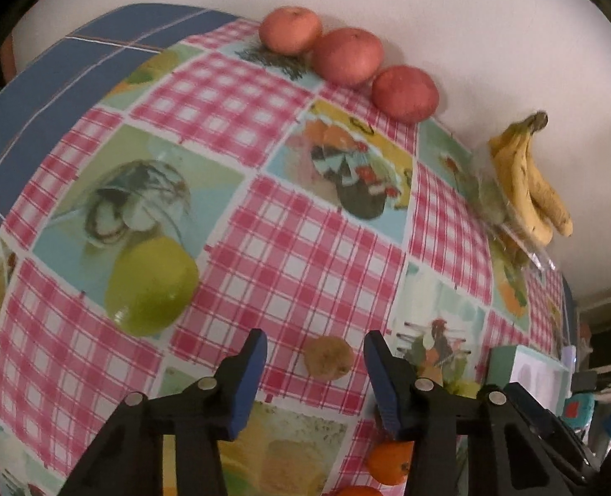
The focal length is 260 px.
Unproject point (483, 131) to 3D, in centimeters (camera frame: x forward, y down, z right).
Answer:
(27.9, -17.7, 25.5)

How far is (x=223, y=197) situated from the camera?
146mm

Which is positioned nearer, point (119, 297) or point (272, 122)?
point (119, 297)

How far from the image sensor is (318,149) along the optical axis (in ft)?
0.596

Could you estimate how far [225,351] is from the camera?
11.9 centimetres

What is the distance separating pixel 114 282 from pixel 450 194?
289mm

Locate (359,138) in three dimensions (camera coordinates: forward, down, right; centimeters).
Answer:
(20.5, -9.6, 4.6)

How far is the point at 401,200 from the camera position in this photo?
196mm

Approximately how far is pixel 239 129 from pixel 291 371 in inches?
6.30

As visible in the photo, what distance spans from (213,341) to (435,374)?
0.455 ft

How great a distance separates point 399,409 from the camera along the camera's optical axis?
60mm

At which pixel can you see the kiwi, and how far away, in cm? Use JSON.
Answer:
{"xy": [329, 357], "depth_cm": 11.8}

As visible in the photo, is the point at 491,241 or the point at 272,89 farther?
the point at 491,241

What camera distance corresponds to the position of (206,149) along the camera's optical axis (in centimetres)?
15.2

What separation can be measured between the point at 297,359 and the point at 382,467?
85 millimetres

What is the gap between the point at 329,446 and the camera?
0.381 ft

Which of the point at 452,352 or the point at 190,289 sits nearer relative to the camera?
the point at 190,289

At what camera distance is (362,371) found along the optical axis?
14.0 cm
